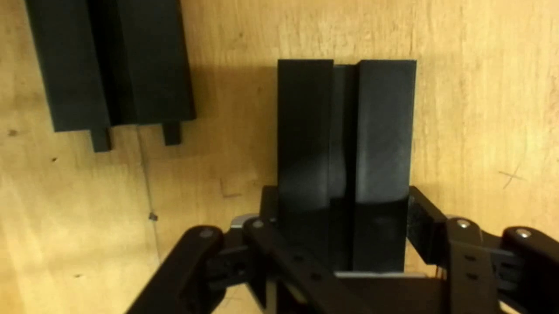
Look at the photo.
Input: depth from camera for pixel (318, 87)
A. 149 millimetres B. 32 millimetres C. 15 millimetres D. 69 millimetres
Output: A
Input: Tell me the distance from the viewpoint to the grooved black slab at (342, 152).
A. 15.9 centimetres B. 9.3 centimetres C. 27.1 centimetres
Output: A
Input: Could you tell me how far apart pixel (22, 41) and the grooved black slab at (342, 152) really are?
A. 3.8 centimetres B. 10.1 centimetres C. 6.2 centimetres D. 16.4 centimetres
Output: D
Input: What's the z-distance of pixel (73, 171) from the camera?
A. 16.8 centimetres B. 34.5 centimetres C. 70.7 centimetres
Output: A
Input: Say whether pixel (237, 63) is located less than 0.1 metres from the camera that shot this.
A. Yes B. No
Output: B
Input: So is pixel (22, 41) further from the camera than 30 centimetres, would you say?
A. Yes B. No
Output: B
